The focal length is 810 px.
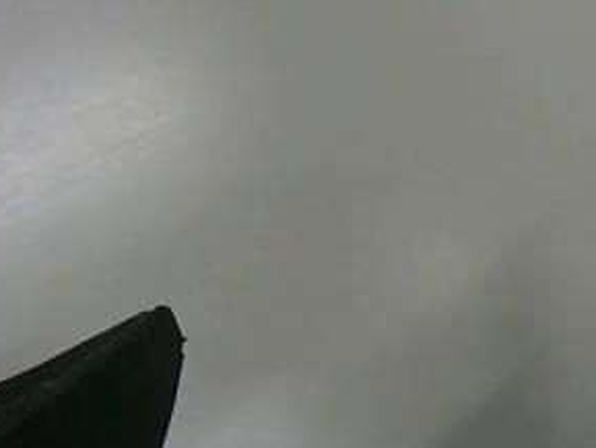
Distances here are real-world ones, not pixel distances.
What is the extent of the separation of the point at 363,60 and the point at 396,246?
8.6 centimetres

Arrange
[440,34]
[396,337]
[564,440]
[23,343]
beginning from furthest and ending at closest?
[564,440] > [440,34] > [396,337] > [23,343]

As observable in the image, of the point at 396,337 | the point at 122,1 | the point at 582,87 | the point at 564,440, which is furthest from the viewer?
the point at 582,87

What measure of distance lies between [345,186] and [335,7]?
3.13 inches

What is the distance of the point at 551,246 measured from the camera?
17.76 inches

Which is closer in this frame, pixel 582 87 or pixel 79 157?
pixel 79 157

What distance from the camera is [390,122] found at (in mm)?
377

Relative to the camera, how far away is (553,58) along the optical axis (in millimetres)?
462

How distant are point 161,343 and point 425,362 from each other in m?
0.251

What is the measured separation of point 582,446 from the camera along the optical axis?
459mm

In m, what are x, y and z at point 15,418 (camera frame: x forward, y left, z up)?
(0.102, 0.033, -0.023)

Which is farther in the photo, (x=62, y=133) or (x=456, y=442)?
(x=456, y=442)

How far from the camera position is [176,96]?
309mm

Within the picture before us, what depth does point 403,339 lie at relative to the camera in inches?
14.67

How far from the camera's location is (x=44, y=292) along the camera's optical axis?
0.908 ft

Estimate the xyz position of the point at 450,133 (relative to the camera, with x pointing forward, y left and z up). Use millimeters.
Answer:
(402, -77, 46)

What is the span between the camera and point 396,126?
378 mm

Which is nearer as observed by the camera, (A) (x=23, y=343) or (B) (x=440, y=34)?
(A) (x=23, y=343)

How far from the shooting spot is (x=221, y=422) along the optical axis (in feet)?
1.024

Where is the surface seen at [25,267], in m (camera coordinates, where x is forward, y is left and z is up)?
(0.274, 0.084, -0.014)

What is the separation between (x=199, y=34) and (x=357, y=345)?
0.476 feet

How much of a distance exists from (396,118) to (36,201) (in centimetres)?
17.0

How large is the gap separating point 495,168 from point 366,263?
0.107 m
